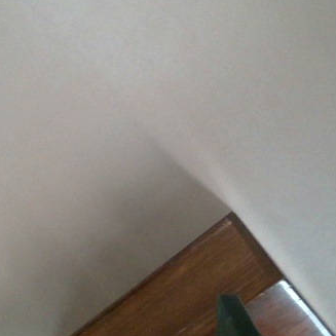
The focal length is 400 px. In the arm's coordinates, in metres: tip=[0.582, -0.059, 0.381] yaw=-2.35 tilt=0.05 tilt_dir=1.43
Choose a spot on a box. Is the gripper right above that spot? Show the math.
Box: pixel (182, 325)
Spot straight below the gripper: (129, 175)
Error right in the image: about 0.056 m
Error up in the image: about -0.126 m
Image right, in the arm's axes = (cos(yaw), sin(yaw)) = (cos(-2.35), sin(-2.35)) = (-0.703, -0.711)
Image up, in the arm's axes = (-sin(yaw), cos(yaw)) = (0.711, -0.703)
Move = error right * image right + error up * image up = 0.056 * (-0.703, -0.711) + (-0.126) * (0.711, -0.703) = (-0.129, 0.049) m
Goal = tip + move = (0.582, -0.059) + (-0.129, 0.049) = (0.453, -0.010) m
Distance to move = sqrt((-0.129)^2 + 0.049^2) = 0.138 m
Lined up (within 0.02 m)? 0.138 >= 0.02, so no
